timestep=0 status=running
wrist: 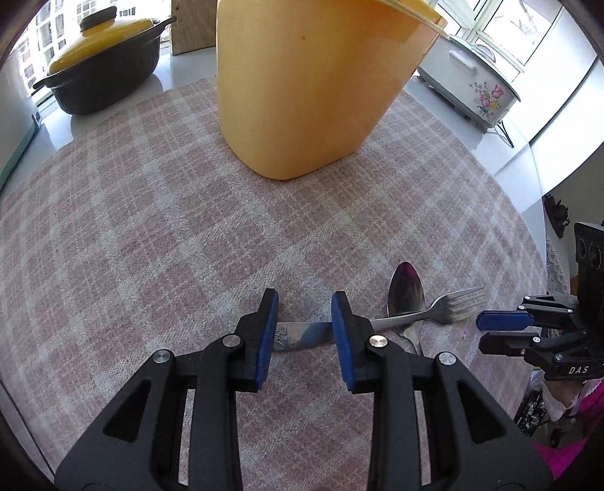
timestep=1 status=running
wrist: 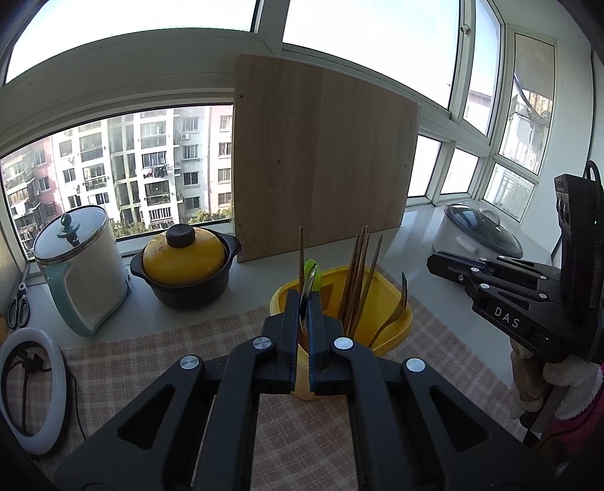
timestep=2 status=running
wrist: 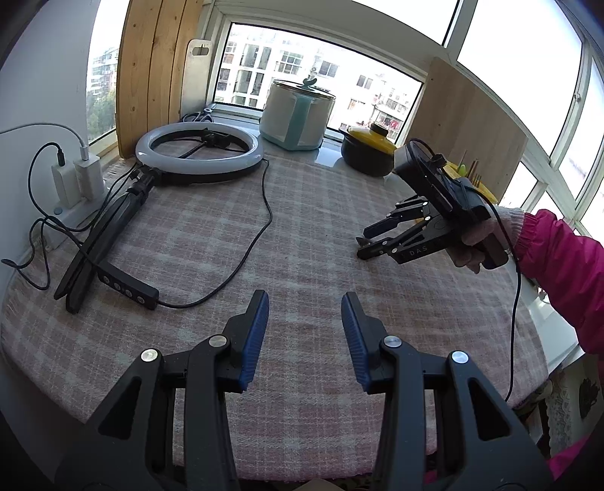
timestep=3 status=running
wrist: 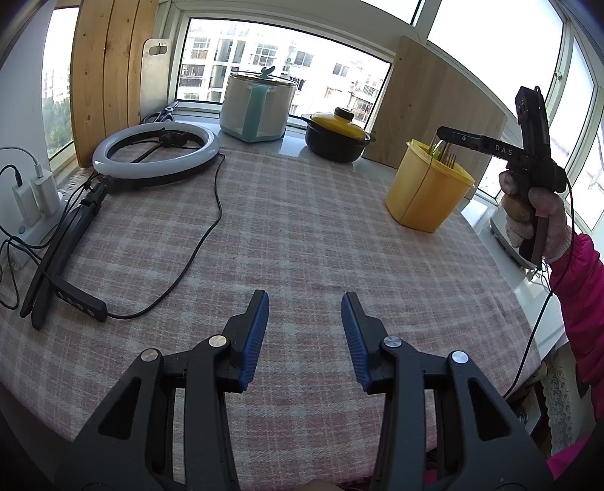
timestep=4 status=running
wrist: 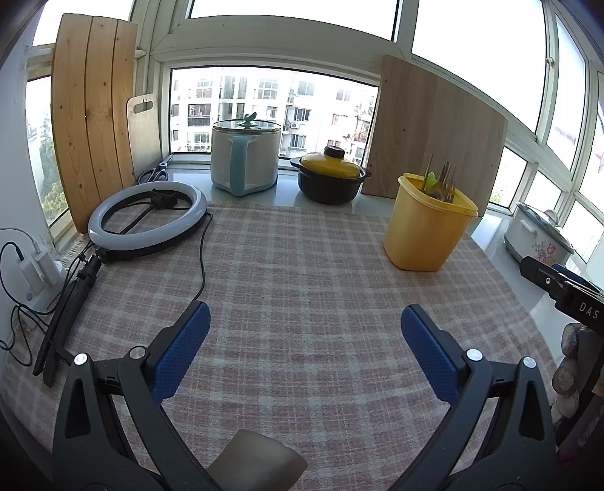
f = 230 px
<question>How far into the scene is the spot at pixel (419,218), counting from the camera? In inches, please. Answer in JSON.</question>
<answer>{"result_in": 12.6}</answer>
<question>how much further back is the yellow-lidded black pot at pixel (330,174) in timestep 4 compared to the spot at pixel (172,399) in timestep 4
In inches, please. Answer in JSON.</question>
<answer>{"result_in": 13.4}</answer>
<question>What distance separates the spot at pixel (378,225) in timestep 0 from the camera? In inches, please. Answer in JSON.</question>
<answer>{"result_in": 6.7}</answer>
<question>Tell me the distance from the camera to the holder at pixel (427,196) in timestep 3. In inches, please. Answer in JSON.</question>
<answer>{"result_in": 14.2}</answer>
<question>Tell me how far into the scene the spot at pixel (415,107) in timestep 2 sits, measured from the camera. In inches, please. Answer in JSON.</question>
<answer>{"result_in": 22.1}</answer>
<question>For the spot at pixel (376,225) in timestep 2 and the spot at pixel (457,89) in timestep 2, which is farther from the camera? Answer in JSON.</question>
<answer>{"result": "spot at pixel (457,89) in timestep 2"}</answer>
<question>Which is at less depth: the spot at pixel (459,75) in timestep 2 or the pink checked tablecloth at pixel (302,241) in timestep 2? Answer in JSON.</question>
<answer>{"result": "pink checked tablecloth at pixel (302,241) in timestep 2"}</answer>
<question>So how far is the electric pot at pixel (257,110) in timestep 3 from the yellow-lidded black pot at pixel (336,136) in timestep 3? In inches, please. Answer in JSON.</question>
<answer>{"result_in": 7.3}</answer>
